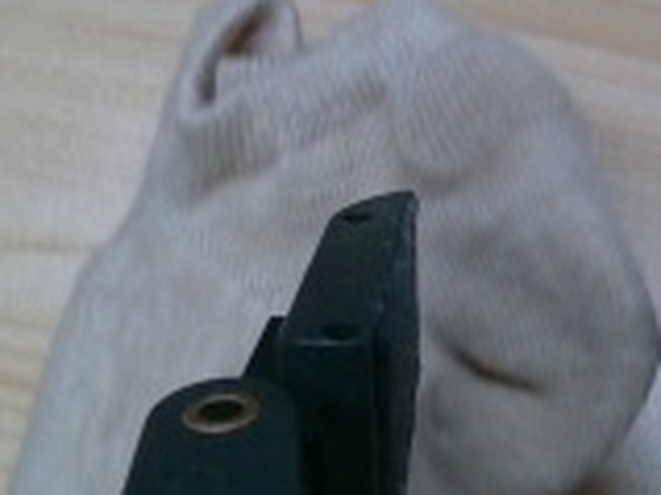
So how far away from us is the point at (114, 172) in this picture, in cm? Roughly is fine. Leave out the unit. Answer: 16
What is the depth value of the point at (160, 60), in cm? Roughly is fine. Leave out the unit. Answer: 17
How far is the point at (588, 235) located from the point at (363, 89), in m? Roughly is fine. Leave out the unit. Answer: 0.04
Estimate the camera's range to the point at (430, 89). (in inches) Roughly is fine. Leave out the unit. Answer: 4
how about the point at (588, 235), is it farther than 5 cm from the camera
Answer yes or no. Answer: Yes.
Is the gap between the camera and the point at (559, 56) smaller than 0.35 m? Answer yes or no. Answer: Yes.
